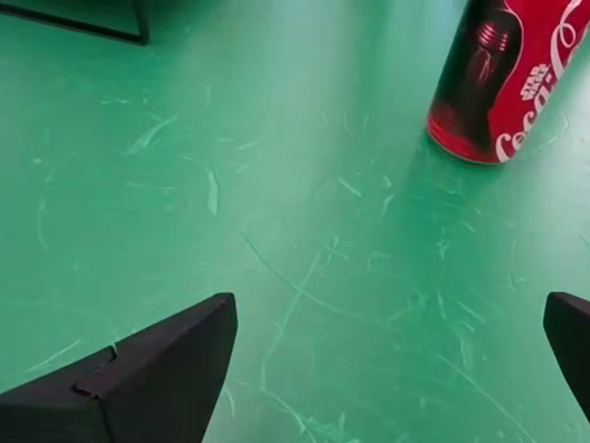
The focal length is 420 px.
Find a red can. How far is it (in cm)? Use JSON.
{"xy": [505, 78], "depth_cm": 23.4}
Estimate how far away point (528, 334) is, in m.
0.202
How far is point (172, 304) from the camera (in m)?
0.177
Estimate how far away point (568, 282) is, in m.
0.229
